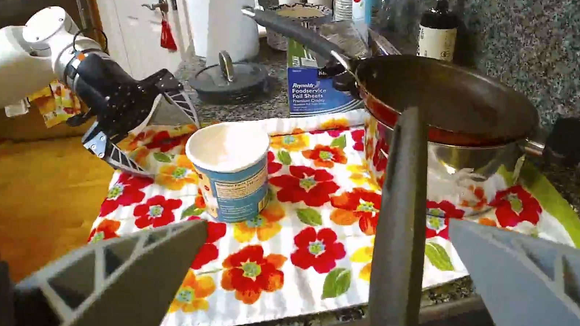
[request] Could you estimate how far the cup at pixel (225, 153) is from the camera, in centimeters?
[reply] 39.7
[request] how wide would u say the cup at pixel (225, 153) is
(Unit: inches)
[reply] 2.8
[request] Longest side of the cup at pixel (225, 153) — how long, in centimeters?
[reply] 11.4
